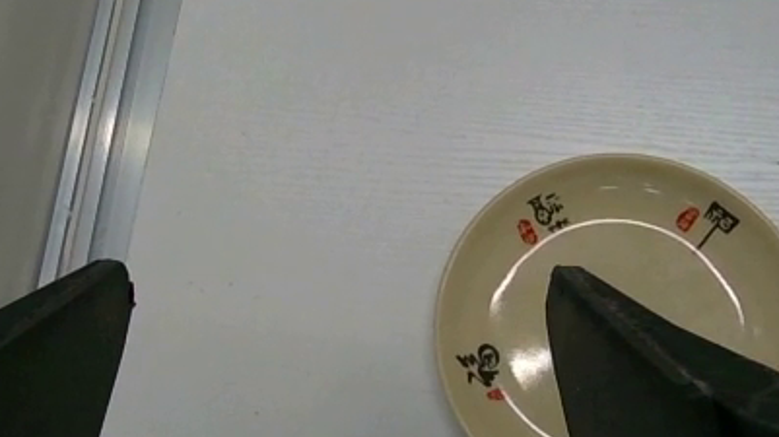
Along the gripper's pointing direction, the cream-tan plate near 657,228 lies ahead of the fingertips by 11.6 centimeters.
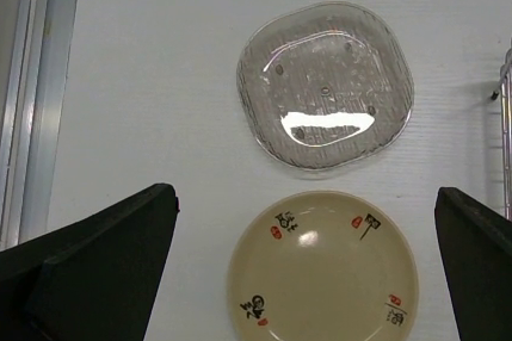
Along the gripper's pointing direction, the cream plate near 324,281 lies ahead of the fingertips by 7.3 centimeters.
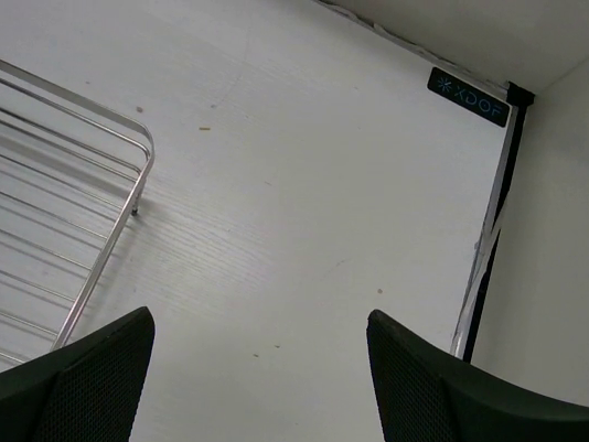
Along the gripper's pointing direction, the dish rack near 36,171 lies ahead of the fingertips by 23.1 centimeters.
